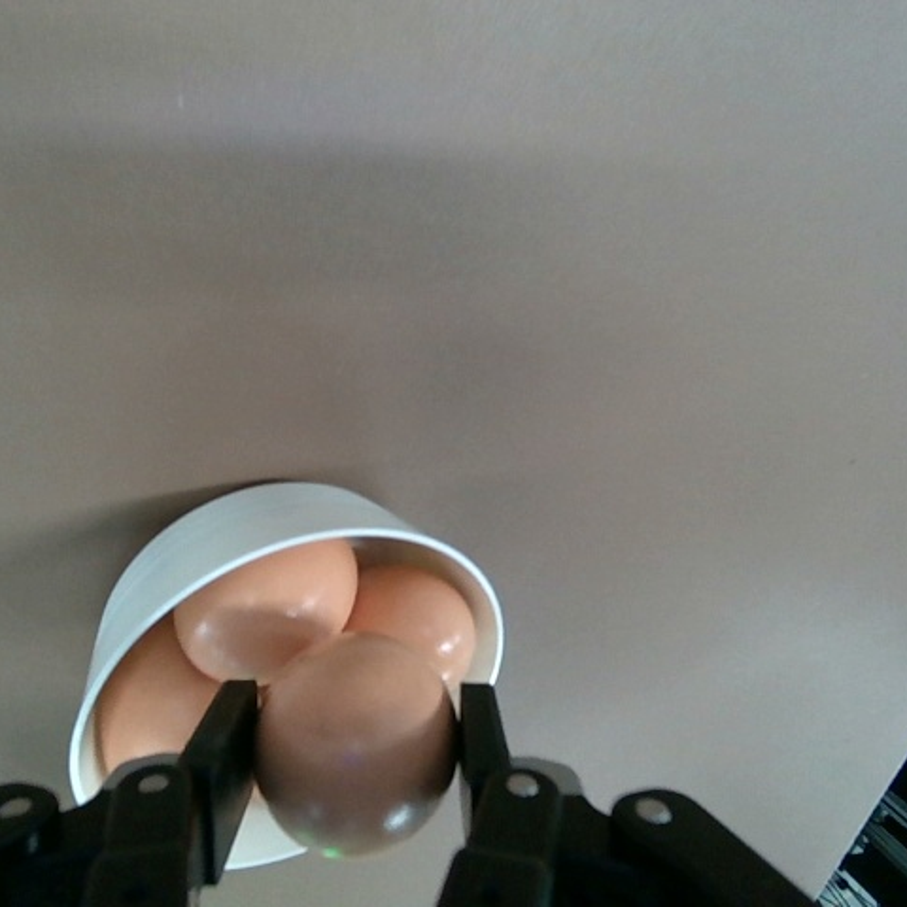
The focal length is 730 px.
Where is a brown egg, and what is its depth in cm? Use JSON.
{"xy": [356, 726], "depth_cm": 13.4}
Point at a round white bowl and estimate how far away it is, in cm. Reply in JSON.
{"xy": [250, 524], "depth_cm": 17.9}
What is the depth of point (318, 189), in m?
0.175
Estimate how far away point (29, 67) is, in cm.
14.0
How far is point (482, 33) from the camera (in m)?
0.175
